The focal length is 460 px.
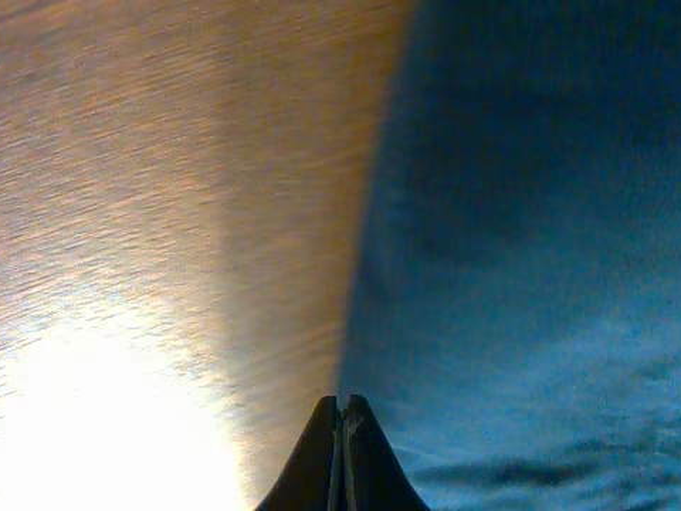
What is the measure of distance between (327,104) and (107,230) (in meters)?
0.089

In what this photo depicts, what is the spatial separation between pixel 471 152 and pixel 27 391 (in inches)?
7.85

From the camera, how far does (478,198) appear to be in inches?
6.95

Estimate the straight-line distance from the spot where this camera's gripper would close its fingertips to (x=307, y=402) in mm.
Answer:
125

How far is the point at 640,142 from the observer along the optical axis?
0.172 meters

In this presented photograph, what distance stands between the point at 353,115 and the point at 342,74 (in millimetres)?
14

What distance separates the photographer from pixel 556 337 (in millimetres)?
211

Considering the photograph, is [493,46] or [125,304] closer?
[493,46]

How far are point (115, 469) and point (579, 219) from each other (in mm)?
234

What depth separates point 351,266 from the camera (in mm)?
185

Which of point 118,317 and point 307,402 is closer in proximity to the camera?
point 118,317

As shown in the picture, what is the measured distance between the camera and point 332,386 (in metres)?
0.213

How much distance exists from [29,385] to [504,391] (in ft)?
0.684

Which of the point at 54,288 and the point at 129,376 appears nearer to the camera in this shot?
the point at 54,288

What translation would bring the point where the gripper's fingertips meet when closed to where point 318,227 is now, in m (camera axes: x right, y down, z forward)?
(-0.009, -0.044, 0.080)

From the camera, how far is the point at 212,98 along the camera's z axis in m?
0.149

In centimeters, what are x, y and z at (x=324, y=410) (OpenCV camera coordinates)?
(-0.3, 2.8, 8.4)

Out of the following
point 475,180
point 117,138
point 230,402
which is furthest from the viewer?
point 230,402

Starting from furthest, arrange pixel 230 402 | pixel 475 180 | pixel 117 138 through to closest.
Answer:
1. pixel 230 402
2. pixel 475 180
3. pixel 117 138

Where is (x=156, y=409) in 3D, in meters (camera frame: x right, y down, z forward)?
(-0.081, 0.068, 0.203)

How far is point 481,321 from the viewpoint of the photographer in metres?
0.200

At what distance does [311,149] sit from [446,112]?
4.9cm

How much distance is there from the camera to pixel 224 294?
18.2cm

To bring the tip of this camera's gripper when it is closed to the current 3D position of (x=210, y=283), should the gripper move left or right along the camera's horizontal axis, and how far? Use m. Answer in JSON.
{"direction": "left", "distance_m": 0.051}

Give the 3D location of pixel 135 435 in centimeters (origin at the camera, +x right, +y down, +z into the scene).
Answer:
(-9.2, 8.1, 20.7)

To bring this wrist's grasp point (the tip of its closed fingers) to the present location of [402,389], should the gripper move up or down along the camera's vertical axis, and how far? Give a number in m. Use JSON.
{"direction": "down", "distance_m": 0.028}

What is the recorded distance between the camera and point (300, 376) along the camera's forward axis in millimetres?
207
